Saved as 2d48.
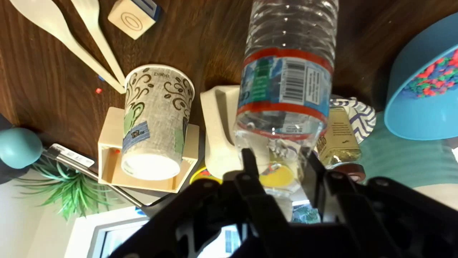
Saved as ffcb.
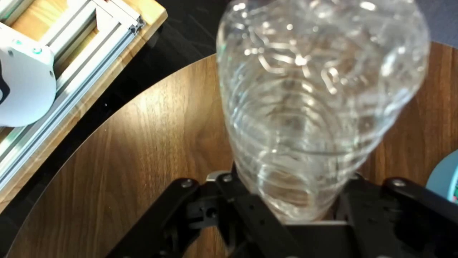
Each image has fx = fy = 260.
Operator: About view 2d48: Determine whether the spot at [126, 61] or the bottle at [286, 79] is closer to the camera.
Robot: bottle at [286, 79]
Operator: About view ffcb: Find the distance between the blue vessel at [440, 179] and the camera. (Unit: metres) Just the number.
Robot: 0.253
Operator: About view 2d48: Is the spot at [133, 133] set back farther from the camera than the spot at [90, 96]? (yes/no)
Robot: no
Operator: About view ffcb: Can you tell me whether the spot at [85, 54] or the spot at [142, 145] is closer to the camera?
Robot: spot at [142, 145]
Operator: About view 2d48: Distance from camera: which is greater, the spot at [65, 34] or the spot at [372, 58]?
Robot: spot at [372, 58]
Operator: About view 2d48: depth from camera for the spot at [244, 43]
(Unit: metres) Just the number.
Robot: 0.294
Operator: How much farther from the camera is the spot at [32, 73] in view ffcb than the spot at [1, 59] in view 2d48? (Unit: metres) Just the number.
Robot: 0.125
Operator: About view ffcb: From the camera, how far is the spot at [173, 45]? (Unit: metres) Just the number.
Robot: 1.281
